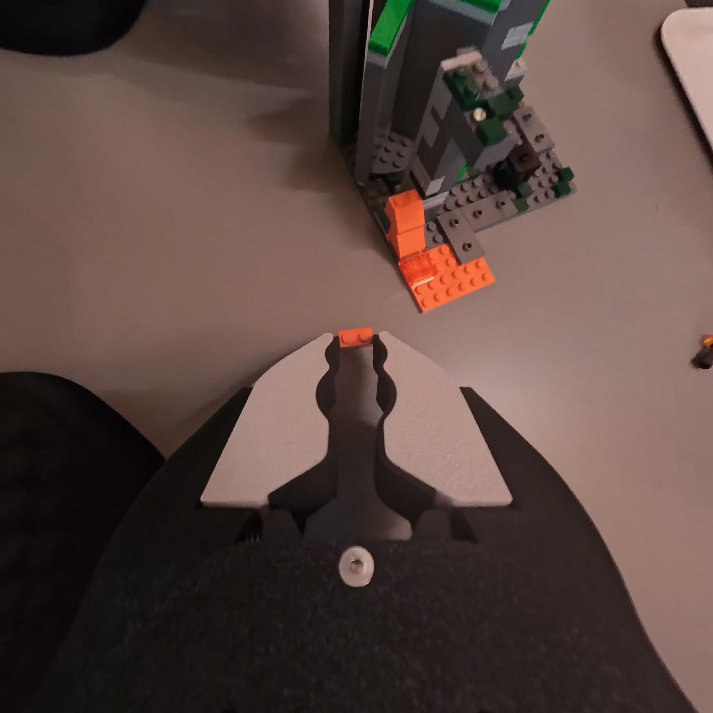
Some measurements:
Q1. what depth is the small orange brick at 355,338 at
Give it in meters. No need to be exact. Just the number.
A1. 0.14

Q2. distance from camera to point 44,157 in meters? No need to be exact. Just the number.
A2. 0.16

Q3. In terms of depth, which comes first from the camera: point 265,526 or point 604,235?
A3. point 265,526

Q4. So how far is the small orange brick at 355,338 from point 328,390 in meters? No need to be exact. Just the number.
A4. 0.04

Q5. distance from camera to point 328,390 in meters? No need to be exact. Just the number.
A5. 0.10

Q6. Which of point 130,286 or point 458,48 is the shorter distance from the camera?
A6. point 458,48

